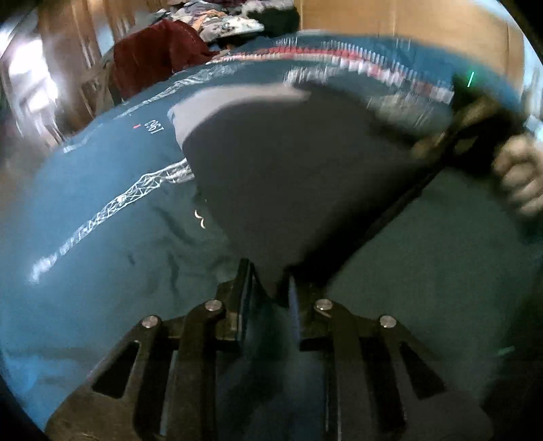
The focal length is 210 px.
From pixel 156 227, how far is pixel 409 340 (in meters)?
0.224

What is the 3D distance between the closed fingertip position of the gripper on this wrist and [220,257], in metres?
0.053

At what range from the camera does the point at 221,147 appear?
0.190 m

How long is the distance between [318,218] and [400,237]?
0.071 meters

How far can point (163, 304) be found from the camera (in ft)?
0.475

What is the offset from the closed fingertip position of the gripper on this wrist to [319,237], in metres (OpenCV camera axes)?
(0.035, -0.021, 0.008)

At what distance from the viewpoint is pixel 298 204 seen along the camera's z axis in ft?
0.497

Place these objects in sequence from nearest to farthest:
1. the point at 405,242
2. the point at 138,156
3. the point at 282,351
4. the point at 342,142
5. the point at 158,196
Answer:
the point at 282,351, the point at 405,242, the point at 342,142, the point at 158,196, the point at 138,156

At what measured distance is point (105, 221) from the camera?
0.700 feet

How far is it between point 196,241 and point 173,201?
2.75 inches

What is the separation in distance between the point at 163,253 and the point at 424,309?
0.739ft

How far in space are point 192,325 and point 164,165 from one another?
0.876ft

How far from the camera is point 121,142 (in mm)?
383

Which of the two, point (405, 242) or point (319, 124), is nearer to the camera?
point (405, 242)

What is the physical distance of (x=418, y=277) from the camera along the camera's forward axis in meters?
0.127

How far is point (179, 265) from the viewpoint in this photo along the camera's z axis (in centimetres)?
16.8

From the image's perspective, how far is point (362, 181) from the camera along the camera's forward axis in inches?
5.78

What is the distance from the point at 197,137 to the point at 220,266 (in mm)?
137

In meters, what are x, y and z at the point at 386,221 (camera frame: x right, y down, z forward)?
(0.094, 0.003, 0.149)

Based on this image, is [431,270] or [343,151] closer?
[431,270]

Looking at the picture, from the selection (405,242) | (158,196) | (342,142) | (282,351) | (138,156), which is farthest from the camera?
(138,156)

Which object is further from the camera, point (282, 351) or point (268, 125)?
point (268, 125)

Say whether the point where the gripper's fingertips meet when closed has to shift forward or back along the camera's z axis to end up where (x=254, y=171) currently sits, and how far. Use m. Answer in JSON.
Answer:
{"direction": "forward", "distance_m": 0.040}

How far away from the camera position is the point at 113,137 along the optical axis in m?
0.428

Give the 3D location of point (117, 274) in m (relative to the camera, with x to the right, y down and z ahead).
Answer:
(-0.151, 0.056, 0.163)

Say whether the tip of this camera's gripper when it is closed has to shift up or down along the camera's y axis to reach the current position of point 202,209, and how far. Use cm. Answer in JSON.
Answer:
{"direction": "up", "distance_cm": 4.3}

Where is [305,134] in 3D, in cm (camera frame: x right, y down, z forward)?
(3.5, -8.1, 19.0)
